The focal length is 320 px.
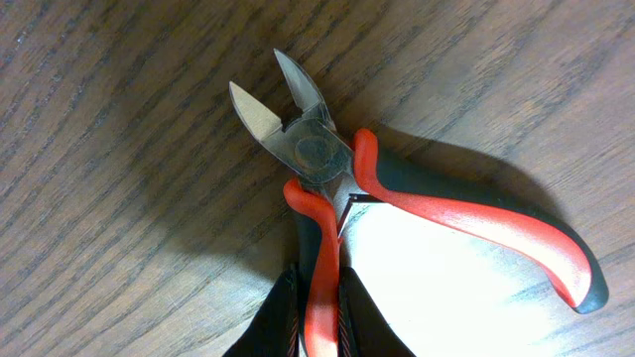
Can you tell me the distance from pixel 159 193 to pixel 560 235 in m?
0.10

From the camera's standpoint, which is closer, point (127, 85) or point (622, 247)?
point (127, 85)

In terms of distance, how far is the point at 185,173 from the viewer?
81 mm

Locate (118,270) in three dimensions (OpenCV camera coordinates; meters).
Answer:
(-0.057, 0.027, 0.092)

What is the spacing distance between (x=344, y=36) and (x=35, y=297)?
0.12m

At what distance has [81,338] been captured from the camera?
0.337 ft

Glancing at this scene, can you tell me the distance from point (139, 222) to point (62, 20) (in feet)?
0.16

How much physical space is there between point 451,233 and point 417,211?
0.067ft

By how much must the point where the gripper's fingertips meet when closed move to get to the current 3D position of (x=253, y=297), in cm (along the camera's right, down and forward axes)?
(-1.8, 0.2, 0.3)

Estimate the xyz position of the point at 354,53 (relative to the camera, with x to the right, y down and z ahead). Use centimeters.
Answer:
(0.9, -2.7, 7.0)

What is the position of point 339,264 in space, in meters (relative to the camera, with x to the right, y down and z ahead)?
(0.007, 0.025, 0.093)

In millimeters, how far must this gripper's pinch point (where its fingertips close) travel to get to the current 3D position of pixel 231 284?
25

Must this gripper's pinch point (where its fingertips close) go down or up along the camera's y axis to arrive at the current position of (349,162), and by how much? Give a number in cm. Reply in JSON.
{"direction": "up", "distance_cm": 3.8}

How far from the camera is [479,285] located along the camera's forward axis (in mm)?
98

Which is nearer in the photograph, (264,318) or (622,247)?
(264,318)

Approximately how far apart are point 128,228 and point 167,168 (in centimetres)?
2.2

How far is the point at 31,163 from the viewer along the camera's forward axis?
7.8 centimetres

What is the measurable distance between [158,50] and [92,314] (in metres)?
0.08

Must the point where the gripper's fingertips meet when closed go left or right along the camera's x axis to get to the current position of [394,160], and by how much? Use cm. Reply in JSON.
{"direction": "right", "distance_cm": 1.9}

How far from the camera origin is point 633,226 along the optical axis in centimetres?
9.1

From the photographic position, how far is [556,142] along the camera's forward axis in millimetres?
80

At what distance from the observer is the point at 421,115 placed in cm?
7.6

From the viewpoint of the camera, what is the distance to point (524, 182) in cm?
8.4

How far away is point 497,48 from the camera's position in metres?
0.07
